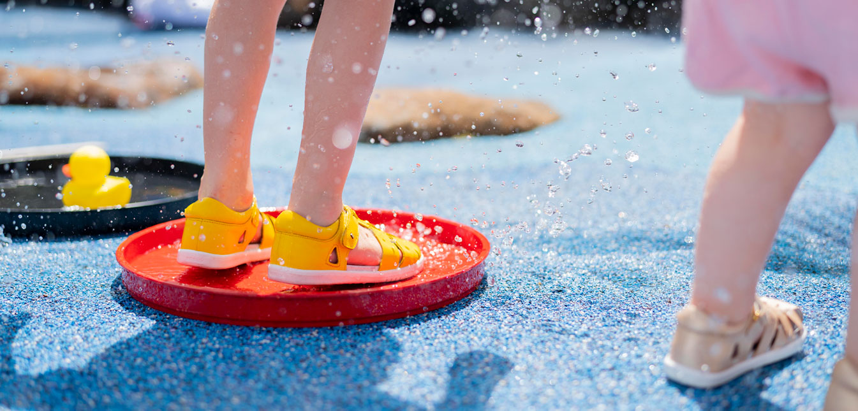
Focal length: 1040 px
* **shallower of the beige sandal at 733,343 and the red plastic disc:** The beige sandal
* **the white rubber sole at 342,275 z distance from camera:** 113.2 centimeters
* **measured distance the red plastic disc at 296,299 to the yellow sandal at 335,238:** 8.0 centimeters
